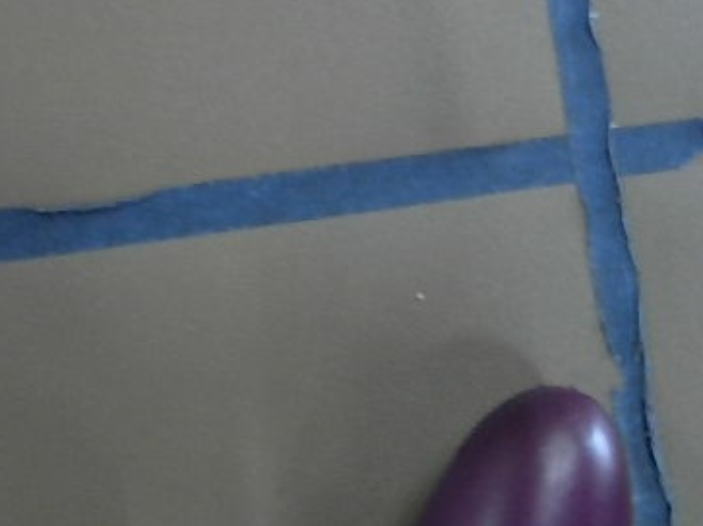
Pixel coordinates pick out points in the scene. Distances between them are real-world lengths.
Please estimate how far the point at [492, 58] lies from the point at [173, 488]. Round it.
10 cm

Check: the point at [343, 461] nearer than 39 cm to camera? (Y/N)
Y

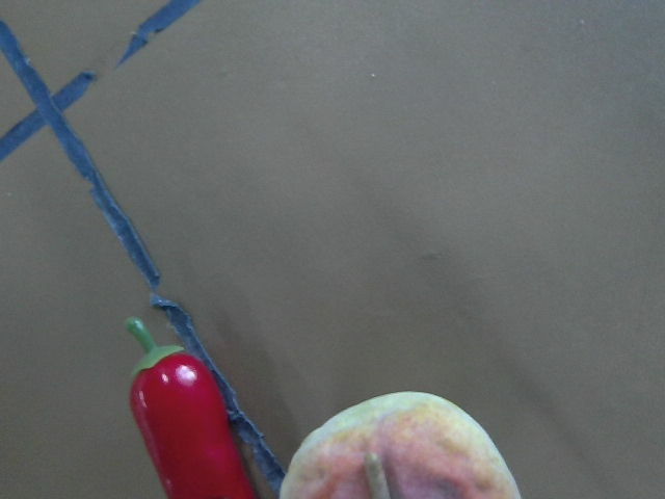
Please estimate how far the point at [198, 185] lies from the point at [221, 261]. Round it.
4 cm

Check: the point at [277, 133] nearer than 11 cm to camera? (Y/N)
N

